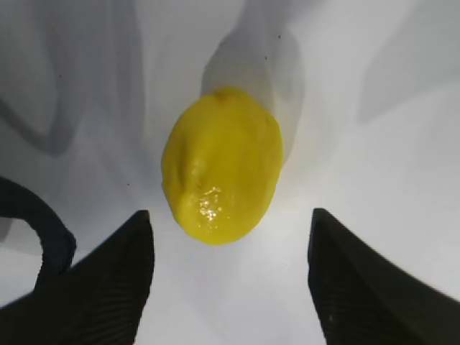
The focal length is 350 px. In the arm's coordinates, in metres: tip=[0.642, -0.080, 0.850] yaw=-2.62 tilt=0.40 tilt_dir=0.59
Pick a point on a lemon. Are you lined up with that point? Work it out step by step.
Lemon: at (221, 164)
Going straight down, the gripper lands at: (251, 197)
Offset right in the picture ≈ -0.012 m
Offset up in the picture ≈ 0.014 m
Picture right, in the arm's axes = (cos(yaw), sin(yaw)) = (cos(-2.62), sin(-2.62)) = (-0.867, -0.498)
Picture up, in the arm's axes = (-sin(yaw), cos(yaw)) = (0.498, -0.867)
Move = offset right × picture right + offset up × picture up = -0.012 × (-0.867, -0.498) + 0.014 × (0.498, -0.867) = (0.017, -0.006) m
Target = tip + move = (0.642, -0.080) + (0.017, -0.006) = (0.659, -0.086) m
Length of the move = √(0.017² + (-0.006)²) = 0.018 m
Lined up (within 0.02 m)? 0.018 < 0.02, so yes
